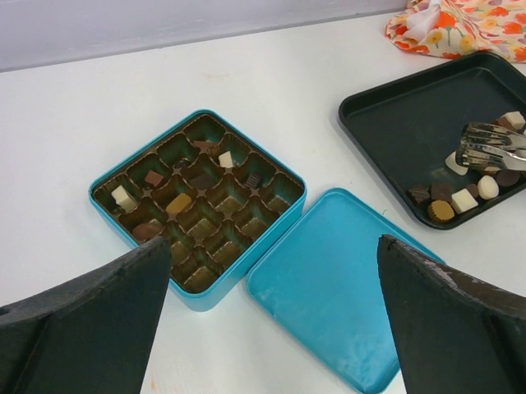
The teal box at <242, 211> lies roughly 27 cm from the fingertips.
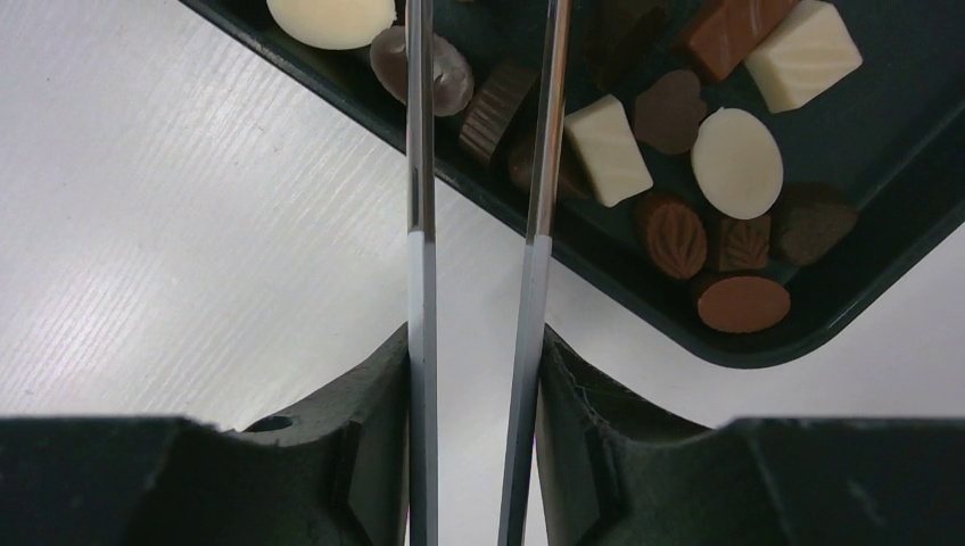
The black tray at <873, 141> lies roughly 16 cm from the fingertips.
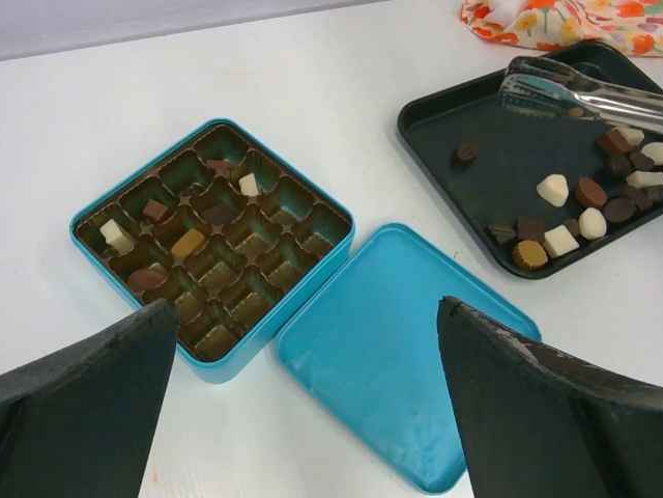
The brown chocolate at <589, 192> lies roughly 45 cm from the fingertips.
